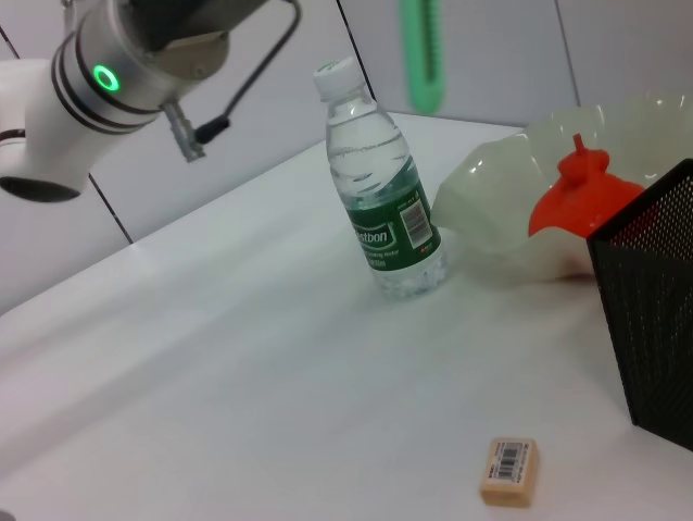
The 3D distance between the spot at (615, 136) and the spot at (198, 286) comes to 410 mm.
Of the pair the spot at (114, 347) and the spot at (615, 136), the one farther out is the spot at (114, 347).
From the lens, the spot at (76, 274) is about 843 mm away.
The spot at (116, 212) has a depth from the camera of 872 mm.
